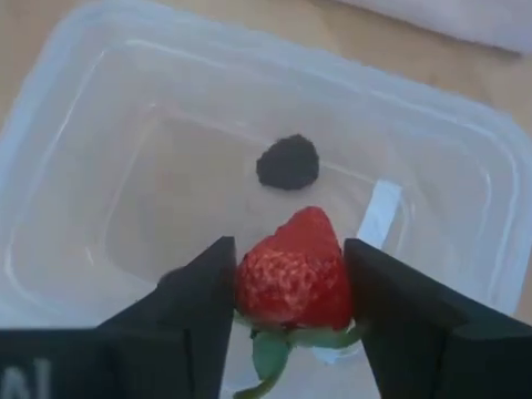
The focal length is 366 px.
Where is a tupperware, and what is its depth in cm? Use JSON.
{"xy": [73, 90], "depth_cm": 13.4}
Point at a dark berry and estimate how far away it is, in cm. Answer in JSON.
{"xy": [288, 163], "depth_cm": 15.0}
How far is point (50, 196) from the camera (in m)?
0.146
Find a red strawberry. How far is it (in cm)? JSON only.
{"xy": [293, 282], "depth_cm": 8.8}
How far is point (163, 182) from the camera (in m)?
0.170
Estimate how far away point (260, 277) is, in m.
0.090
